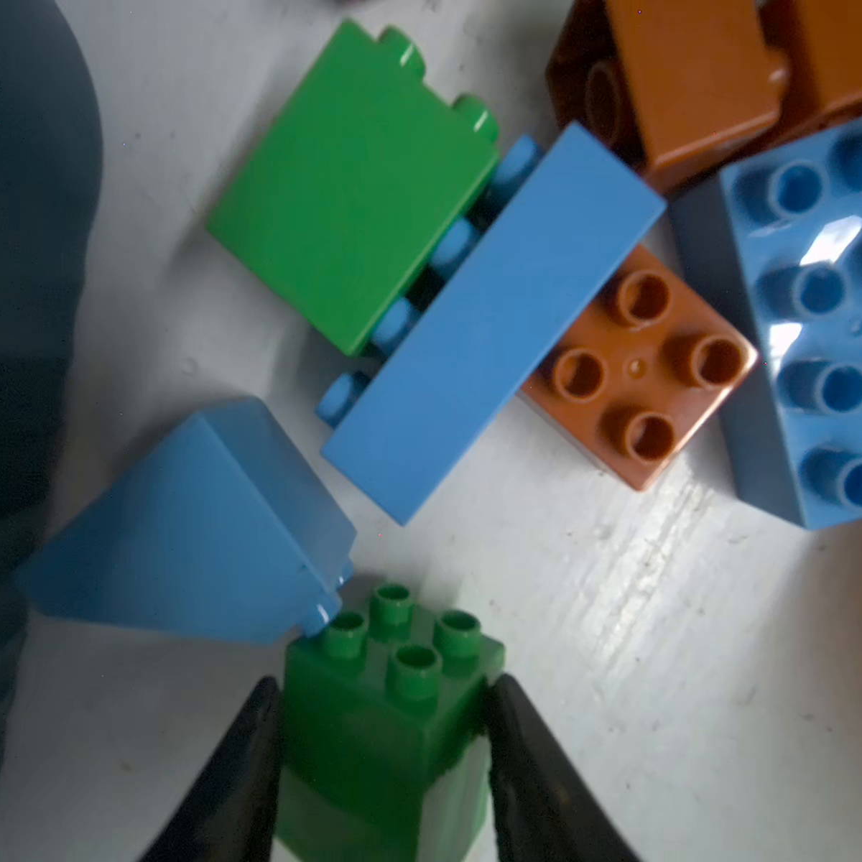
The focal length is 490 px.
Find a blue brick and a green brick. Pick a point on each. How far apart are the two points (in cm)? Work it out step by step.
Blue brick: pixel (208, 549), depth ≈ 8.5 cm
Green brick: pixel (371, 163), depth ≈ 7.8 cm
Gap across the image ≈ 6.6 cm
Depth gap = 8.5 − 7.8 = 0.7 cm
Total distance = √(gap across the image² + depth gap²) = √(6.6² + 0.7²) = 6.6 cm
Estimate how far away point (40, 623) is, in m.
0.125
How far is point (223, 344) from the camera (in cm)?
11.4
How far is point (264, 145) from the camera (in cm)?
7.8
